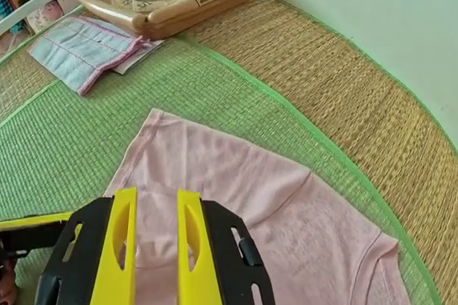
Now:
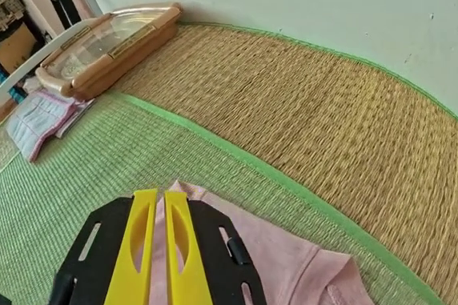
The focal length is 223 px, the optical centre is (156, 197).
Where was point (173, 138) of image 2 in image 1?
[271, 110]
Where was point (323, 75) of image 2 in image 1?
[384, 94]
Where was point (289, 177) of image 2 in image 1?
[362, 172]
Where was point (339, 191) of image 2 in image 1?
[389, 192]
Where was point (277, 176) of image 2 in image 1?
[354, 169]
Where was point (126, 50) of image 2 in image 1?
[212, 1]
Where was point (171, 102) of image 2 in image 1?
[261, 72]
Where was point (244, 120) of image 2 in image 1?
[329, 112]
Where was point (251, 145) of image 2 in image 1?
[336, 137]
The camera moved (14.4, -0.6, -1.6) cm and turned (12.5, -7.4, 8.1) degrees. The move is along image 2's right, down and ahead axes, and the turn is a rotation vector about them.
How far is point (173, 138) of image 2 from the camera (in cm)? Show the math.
Match in image 1: (271, 110)
Lens distortion: too large to triangulate
Depth by eye ≈ 26.7 cm
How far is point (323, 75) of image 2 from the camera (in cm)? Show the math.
Match in image 1: (384, 94)
Lens distortion: too large to triangulate
Depth by eye ≈ 22.3 cm
